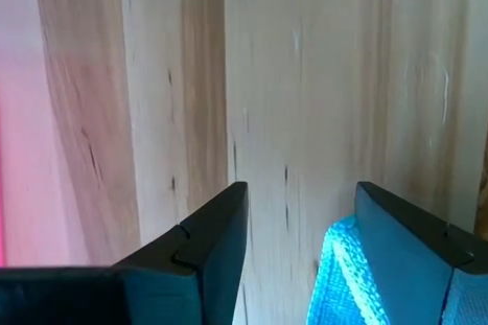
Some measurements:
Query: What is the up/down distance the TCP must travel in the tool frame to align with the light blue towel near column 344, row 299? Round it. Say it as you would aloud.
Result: down four centimetres
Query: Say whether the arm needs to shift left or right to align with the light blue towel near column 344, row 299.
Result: right
